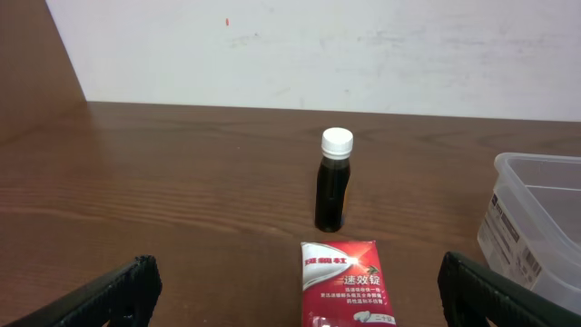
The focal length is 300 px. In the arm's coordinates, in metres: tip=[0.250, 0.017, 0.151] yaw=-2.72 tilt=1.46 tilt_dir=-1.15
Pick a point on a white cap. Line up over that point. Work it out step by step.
White cap: at (338, 136)
Going straight down, the gripper lands: below the image
Offset right in the image ≈ 0.043 m
Offset up in the image ≈ 0.189 m
Image right, in the arm's axes = (cos(yaw), sin(yaw)) = (cos(-2.72), sin(-2.72)) = (-0.912, -0.409)
Image up, in the arm's axes = (-sin(yaw), cos(yaw)) = (0.409, -0.912)
Move = offset right × image right + offset up × image up = 0.043 × (-0.912, -0.409) + 0.189 × (0.409, -0.912) = (0.038, -0.190) m
Target = tip + move = (0.250, 0.017) + (0.038, -0.190) = (0.288, -0.173) m
Distance to move = √(0.038² + (-0.190)²) = 0.194 m
Lined up before moving (within 0.02 m)? 0.194 ≥ 0.02, so no
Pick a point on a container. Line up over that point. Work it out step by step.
Container: at (529, 232)
Going straight down, the gripper lands: below the image
Offset right in the image ≈ 0.186 m
Offset up in the image ≈ 0.103 m
Image right, in the arm's axes = (cos(yaw), sin(yaw)) = (cos(-2.72), sin(-2.72)) = (-0.912, -0.409)
Image up, in the arm's axes = (-sin(yaw), cos(yaw)) = (0.409, -0.912)
Move = offset right × image right + offset up × image up = 0.186 × (-0.912, -0.409) + 0.103 × (0.409, -0.912) = (-0.128, -0.170) m
Target = tip + move = (0.250, 0.017) + (-0.128, -0.170) = (0.122, -0.153) m
Distance to move = √((-0.128)² + (-0.170)²) = 0.213 m
Lined up before moving (within 0.02 m)? 0.213 ≥ 0.02, so no
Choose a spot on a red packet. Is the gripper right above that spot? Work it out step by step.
Red packet: at (346, 298)
Going straight down, the gripper lands: below the image
Offset right in the image ≈ 0.043 m
Offset up in the image ≈ 0.072 m
Image right, in the arm's axes = (cos(yaw), sin(yaw)) = (cos(-2.72), sin(-2.72)) = (-0.912, -0.409)
Image up, in the arm's axes = (-sin(yaw), cos(yaw)) = (0.409, -0.912)
Move = offset right × image right + offset up × image up = 0.043 × (-0.912, -0.409) + 0.072 × (0.409, -0.912) = (-0.010, -0.083) m
Target = tip + move = (0.250, 0.017) + (-0.010, -0.083) = (0.240, -0.066) m
Distance to move = √((-0.010)² + (-0.083)²) = 0.084 m
Lined up (within 0.02 m)? 0.084 ≥ 0.02, so no
